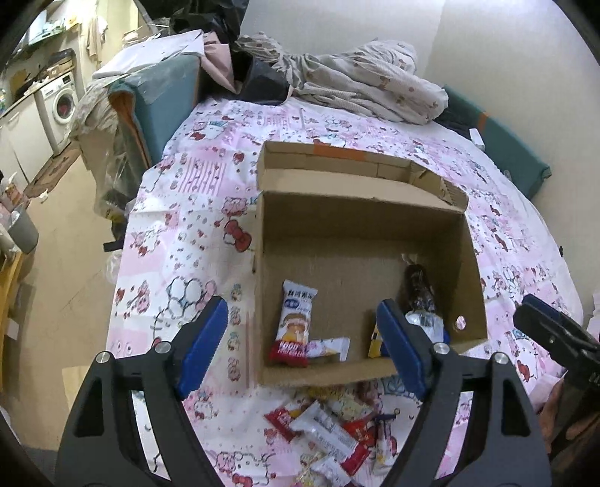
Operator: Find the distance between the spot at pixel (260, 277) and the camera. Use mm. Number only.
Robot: 198
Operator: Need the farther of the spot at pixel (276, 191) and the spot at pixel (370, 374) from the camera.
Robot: spot at pixel (276, 191)
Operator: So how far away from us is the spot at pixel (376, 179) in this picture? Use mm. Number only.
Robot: 373
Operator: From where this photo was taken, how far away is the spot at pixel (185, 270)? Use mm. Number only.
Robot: 299
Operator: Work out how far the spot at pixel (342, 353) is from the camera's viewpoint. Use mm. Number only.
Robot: 253
